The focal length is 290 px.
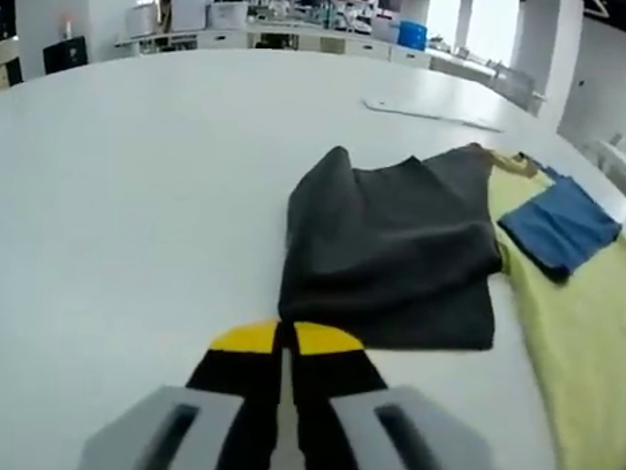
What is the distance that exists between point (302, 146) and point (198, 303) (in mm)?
196

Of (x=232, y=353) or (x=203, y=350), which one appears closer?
(x=232, y=353)

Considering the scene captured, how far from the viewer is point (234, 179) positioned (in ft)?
0.72

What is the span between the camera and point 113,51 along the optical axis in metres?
1.68

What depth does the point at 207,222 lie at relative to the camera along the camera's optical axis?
17.8 centimetres

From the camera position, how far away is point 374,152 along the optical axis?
28.4 cm

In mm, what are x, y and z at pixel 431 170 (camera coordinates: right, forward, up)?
(114, 248, 58)

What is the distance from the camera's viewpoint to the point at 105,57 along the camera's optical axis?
5.212 ft

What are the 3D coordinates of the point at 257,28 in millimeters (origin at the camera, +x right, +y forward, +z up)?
(-409, 1808, 1648)

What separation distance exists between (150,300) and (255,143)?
0.636ft

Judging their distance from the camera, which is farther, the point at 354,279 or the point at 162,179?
the point at 162,179

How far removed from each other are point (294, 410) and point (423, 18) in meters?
7.09

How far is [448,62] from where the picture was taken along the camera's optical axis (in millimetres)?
2198

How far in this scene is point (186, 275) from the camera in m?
0.14

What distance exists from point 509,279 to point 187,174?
0.27 meters

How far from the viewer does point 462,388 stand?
0.368 ft

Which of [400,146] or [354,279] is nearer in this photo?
[354,279]
